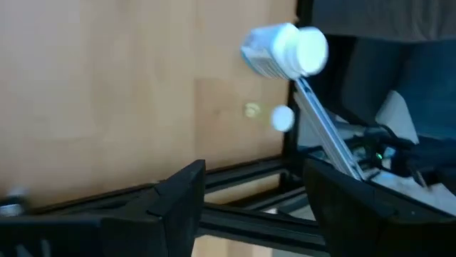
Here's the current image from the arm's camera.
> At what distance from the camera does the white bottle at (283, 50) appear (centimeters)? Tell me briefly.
The distance between the lens and the white bottle at (283, 50) is 21 cm.
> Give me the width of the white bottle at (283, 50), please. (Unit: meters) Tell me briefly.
The breadth of the white bottle at (283, 50) is about 0.05 m.
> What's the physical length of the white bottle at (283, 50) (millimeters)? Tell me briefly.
The overall length of the white bottle at (283, 50) works out to 92 mm.
